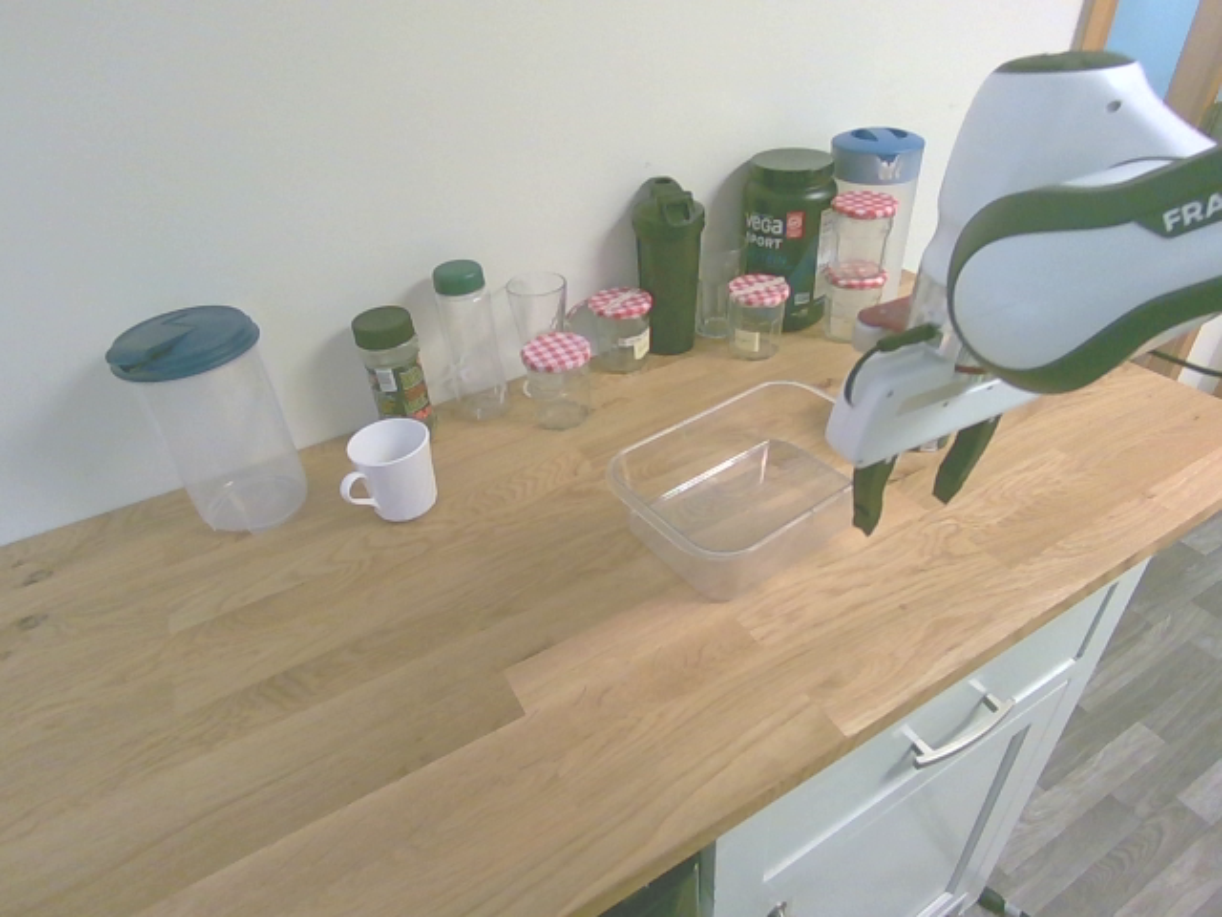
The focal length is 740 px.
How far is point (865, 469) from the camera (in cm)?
57.7
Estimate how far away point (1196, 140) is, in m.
0.380
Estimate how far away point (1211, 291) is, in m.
0.299
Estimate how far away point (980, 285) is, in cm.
36.5
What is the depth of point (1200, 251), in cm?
29.7
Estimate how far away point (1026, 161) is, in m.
0.414
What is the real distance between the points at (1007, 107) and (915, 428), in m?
0.211
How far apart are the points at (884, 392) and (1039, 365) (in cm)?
13.7
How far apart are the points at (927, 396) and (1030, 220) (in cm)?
19.2
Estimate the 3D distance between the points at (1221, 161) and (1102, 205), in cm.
4.1
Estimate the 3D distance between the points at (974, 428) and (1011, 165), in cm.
23.5
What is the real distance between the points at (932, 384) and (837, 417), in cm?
6.7
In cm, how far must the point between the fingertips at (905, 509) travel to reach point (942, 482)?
4.2
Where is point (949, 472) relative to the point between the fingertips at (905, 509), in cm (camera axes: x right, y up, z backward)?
3.6, 3.1, 0.2
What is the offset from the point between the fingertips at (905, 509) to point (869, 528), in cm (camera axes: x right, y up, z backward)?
-3.9, -1.4, 2.4
